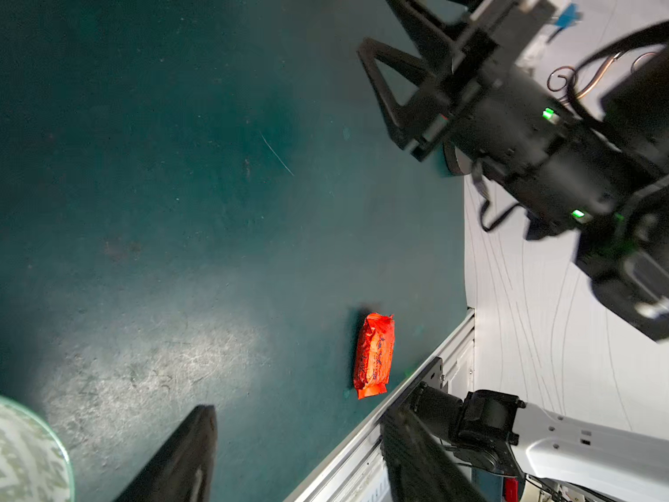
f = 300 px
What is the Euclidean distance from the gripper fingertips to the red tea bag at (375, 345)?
Approximately 26.5 centimetres

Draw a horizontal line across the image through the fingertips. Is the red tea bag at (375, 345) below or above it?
Above

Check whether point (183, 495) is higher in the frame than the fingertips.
No

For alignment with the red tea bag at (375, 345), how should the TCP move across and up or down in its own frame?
Right: 8.5 centimetres; down: 15.2 centimetres

